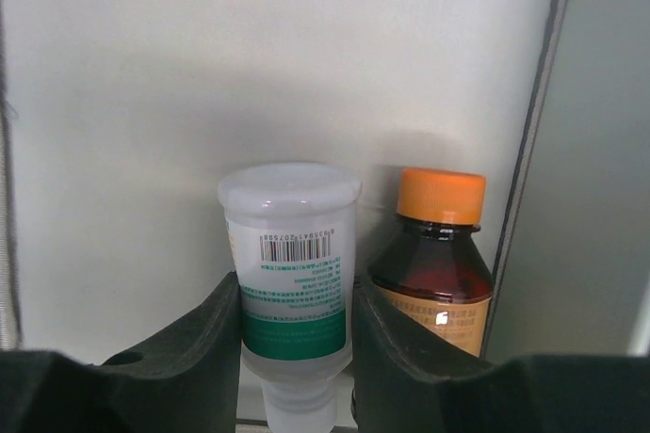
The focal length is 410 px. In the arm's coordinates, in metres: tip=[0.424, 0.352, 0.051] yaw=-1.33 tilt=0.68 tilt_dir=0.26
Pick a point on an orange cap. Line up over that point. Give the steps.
Orange cap: at (442, 197)
Spot straight below the gripper: (283, 278)
Gap right in the image ≈ 0.053 m
Gap up in the image ≈ 0.030 m
Image right, in the arm's axes = (cos(yaw), sin(yaw)) = (cos(-1.33), sin(-1.33)) = (0.238, -0.971)
Image up, in the arm's axes = (-sin(yaw), cos(yaw)) = (0.971, 0.238)
Move = gap right * image right + gap up * image up = 0.053 * (0.238, -0.971) + 0.030 * (0.971, 0.238) = (0.042, -0.044) m
Target = tip + move = (0.424, 0.352) + (0.042, -0.044) = (0.466, 0.308) m
Length of the move = sqrt(0.042^2 + (-0.044)^2) = 0.061 m
Lined up before the move (within 0.02 m)? 0.061 >= 0.02, so no
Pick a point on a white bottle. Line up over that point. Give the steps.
White bottle: at (291, 273)
Spot straight below the gripper: (283, 278)
Gap right in the image ≈ 0.005 m
Gap up in the image ≈ 0.010 m
Image right, in the arm's axes = (cos(yaw), sin(yaw)) = (cos(-1.33), sin(-1.33)) = (0.238, -0.971)
Image up, in the arm's axes = (-sin(yaw), cos(yaw)) = (0.971, 0.238)
Move = gap right * image right + gap up * image up = 0.005 * (0.238, -0.971) + 0.010 * (0.971, 0.238) = (0.011, -0.002) m
Target = tip + move = (0.424, 0.352) + (0.011, -0.002) = (0.435, 0.350) m
Length of the move = sqrt(0.011^2 + (-0.002)^2) = 0.011 m
Lined up before the move (within 0.02 m)? 0.011 < 0.02, so yes
